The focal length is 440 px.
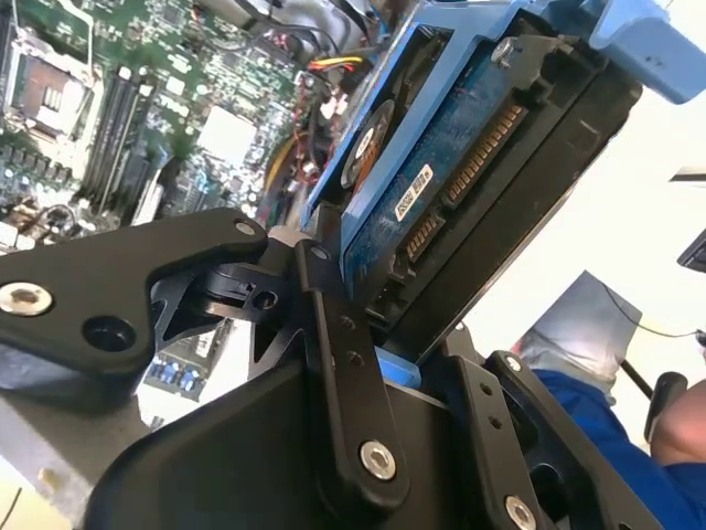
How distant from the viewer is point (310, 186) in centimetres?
40.7

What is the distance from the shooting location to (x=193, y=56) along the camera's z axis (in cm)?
40.0

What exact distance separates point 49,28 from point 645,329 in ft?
4.034

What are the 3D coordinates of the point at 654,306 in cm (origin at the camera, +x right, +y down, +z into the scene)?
(55.2, 8.0, 78.6)

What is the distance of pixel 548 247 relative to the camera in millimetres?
542

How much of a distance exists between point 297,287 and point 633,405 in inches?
52.16

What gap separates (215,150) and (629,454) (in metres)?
0.985

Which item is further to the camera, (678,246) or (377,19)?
(678,246)

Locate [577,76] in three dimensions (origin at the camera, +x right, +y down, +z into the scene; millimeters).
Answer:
(44, -36, 84)

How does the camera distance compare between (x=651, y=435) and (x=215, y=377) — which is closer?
(x=215, y=377)

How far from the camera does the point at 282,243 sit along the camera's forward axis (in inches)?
4.72

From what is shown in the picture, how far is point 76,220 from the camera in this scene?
18.66 inches

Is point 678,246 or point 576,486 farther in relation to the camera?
point 678,246

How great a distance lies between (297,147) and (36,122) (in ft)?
0.859

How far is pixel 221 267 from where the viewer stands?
100mm

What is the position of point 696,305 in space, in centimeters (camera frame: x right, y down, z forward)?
(61.1, 7.6, 76.3)

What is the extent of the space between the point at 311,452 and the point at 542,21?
0.102 m

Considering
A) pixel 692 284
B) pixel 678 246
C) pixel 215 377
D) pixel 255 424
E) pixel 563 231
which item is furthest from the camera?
pixel 692 284

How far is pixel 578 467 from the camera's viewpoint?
0.091 meters

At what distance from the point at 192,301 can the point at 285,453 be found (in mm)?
47

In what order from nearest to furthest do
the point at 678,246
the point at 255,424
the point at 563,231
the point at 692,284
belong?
1. the point at 255,424
2. the point at 563,231
3. the point at 678,246
4. the point at 692,284

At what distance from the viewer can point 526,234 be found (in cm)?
9.5

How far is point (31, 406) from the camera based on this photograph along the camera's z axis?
6.0 centimetres
